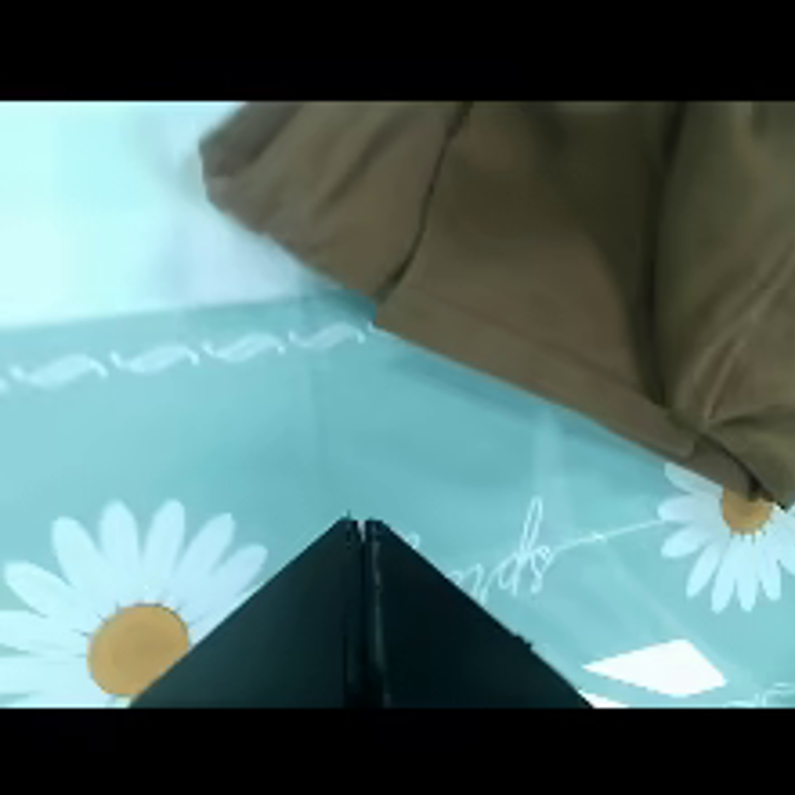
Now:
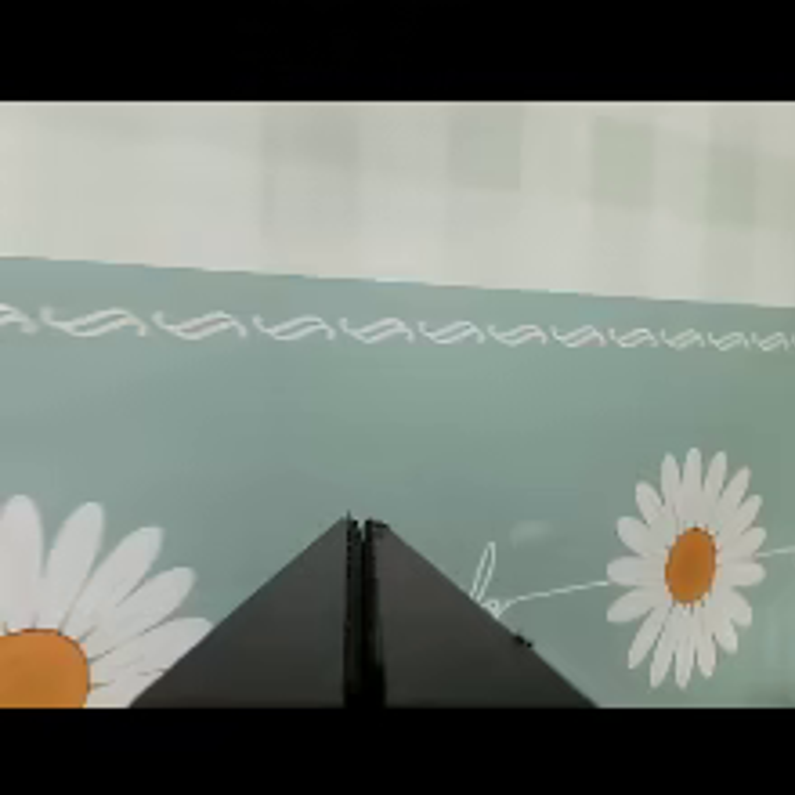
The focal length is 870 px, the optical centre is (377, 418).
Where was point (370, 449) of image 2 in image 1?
[408, 430]
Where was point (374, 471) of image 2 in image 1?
[414, 448]
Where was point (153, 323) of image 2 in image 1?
[204, 352]
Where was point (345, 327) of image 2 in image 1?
[372, 329]
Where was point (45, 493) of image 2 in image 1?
[135, 498]
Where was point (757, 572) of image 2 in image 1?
out of view
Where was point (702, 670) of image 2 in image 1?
[768, 593]
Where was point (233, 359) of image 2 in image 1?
[276, 370]
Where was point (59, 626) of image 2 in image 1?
[159, 600]
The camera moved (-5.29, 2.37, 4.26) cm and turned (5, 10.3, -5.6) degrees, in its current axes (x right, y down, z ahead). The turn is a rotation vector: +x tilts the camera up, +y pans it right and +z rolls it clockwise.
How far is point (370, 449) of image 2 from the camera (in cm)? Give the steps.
In image 1: (408, 430)
Lens distortion: small
Without the rotation = (408, 430) rotated by (-5, -10.3, 5.6) degrees = (246, 502)
Parallax in x = 246 − 370 = -124 px
Pixels from centre = 246 − 377 = -131 px
Depth = (focal length × move right − pixels from centre × move ahead) ÷ parallax = (870 × (-5.29) − (-131) × 4.26) ÷ (-124) = (-4602.3 − (-558.06)) ÷ (-124) = -4044.24 ÷ (-124) = 32.6 cm
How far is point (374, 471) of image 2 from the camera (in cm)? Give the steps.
In image 1: (414, 448)
Lens distortion: small
Without the rotation = (414, 448) rotated by (-5, -10.3, 5.6) degrees = (250, 521)
Parallax in x = 250 − 374 = -124 px
Pixels from centre = 250 − 377 = -127 px
Depth = (focal length × move right − pixels from centre × move ahead) ÷ parallax = (870 × (-5.29) − (-127) × 4.26) ÷ (-124) = (-4602.3 − (-541.02)) ÷ (-124) = -4061.28 ÷ (-124) = 32.8 cm
